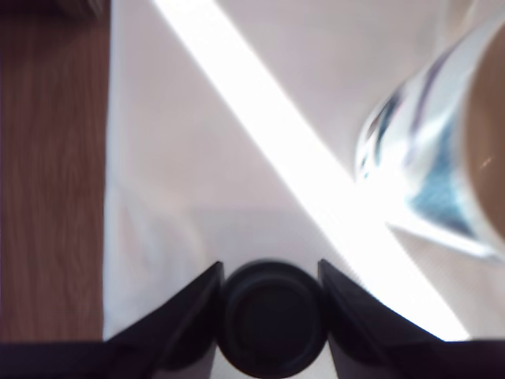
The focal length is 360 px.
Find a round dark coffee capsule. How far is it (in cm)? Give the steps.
Pixel: (272, 320)
Opposite edges: (220, 319), (324, 319)
Size in pixels = 324 - 220 = 104 px
Real size ~ 3.1 cm
Depth = focal length * real size / size in pixels = 360 * 3.1 / 104 = 10.7 cm
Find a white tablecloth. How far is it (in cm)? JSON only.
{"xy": [198, 158], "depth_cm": 16.3}
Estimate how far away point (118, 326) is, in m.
0.164
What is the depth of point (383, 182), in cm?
14.3
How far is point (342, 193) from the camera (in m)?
0.172
